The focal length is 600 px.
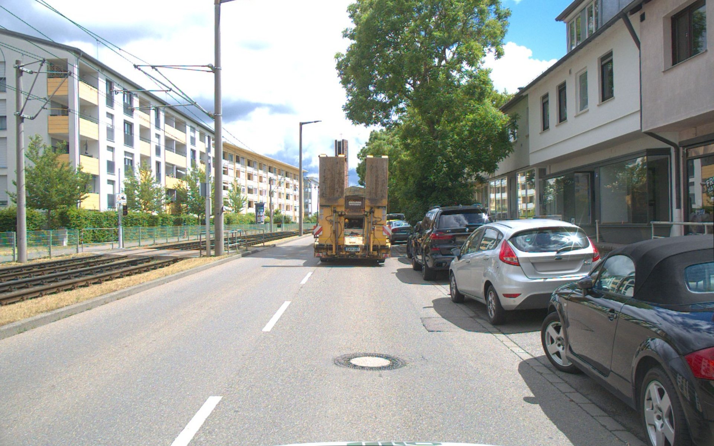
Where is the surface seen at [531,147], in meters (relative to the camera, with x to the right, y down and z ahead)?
(7.25, -2.94, 25.84)

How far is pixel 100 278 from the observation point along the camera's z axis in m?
16.2

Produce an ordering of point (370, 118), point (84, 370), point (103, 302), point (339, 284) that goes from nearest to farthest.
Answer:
point (84, 370), point (103, 302), point (339, 284), point (370, 118)

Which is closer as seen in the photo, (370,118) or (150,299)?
(150,299)

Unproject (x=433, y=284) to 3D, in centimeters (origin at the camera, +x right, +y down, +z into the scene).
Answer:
(166, 147, 1425)

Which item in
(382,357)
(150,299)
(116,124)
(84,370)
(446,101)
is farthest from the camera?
(116,124)

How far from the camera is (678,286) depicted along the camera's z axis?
4.12 metres

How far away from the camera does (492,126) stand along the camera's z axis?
93.1 ft

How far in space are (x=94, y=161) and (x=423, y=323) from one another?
4561 centimetres

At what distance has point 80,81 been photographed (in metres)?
45.8

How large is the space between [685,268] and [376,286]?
9.91 meters

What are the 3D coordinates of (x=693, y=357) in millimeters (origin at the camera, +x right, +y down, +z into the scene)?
(1883, 751, 3422)

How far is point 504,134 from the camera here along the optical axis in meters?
28.4

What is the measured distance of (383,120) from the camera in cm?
3357

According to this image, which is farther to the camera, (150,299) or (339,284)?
(339,284)

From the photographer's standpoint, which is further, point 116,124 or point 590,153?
point 116,124

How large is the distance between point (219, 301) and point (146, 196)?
42.6 meters

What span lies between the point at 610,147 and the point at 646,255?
16952 millimetres

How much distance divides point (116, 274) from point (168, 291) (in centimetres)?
582

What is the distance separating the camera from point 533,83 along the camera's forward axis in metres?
23.7

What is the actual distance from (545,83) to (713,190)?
1033cm

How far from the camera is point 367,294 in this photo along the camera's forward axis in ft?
40.4

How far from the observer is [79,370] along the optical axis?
6131mm
